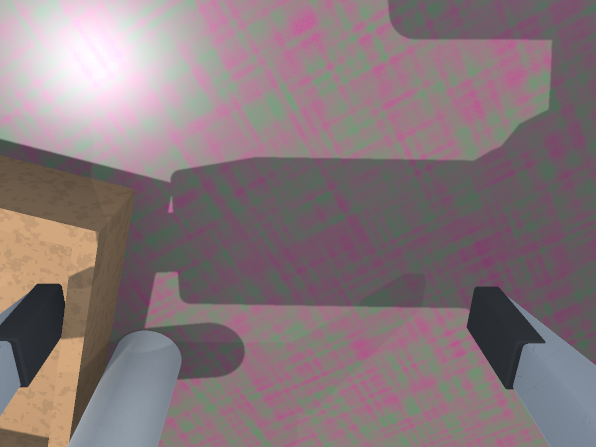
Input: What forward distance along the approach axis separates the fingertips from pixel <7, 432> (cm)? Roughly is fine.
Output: 2 centimetres.
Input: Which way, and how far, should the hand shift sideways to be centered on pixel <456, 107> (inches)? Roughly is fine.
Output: 2 inches right.
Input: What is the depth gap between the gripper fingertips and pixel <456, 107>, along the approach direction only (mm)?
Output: 22 millimetres.
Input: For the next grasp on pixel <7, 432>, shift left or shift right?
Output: Left.
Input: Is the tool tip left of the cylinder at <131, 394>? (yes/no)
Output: No.
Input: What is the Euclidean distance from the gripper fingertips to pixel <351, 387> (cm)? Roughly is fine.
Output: 6 centimetres.
